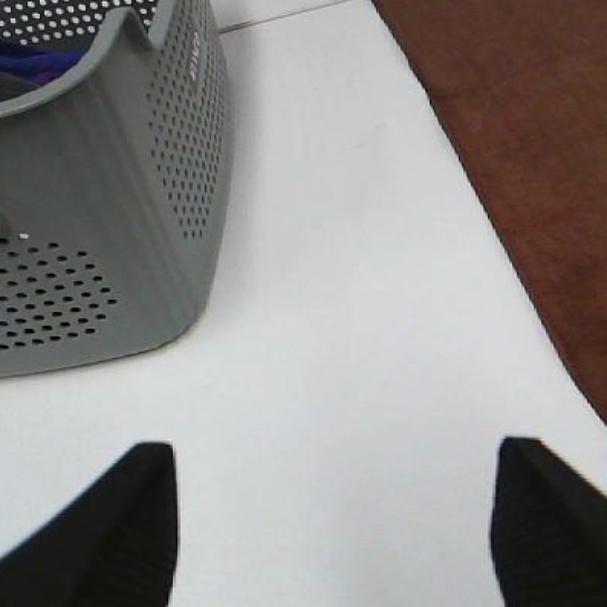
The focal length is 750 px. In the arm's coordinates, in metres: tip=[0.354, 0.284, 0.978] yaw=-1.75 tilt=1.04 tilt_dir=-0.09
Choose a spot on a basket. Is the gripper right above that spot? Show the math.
Basket: pixel (46, 220)
Going straight down, the gripper lands: below the image
Error right in the image ≈ -0.152 m
Error up in the image ≈ 0.201 m
Image right, in the arm's axes = (cos(yaw), sin(yaw)) = (cos(-1.75), sin(-1.75)) = (-0.178, -0.984)
Image up, in the arm's axes = (-sin(yaw), cos(yaw)) = (0.984, -0.178)
Move = error right · image right + error up · image up = -0.152 · (-0.178, -0.984) + 0.201 · (0.984, -0.178) = (0.225, 0.114) m
New position = tip + move = (0.354, 0.284) + (0.225, 0.114) = (0.579, 0.398) m
Distance to move = √(0.225² + 0.114²) = 0.252 m
Lined up (within 0.02 m)? 0.252 ≥ 0.02, so no
